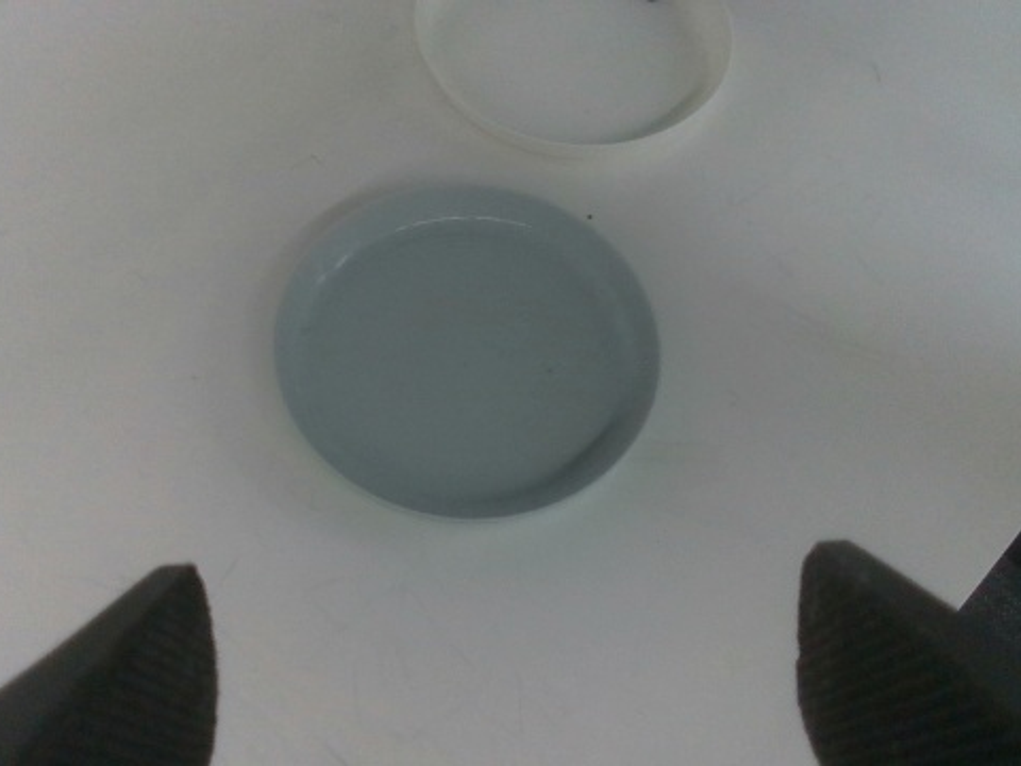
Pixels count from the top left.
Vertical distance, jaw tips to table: 303 millimetres
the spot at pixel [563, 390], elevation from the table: 0 millimetres
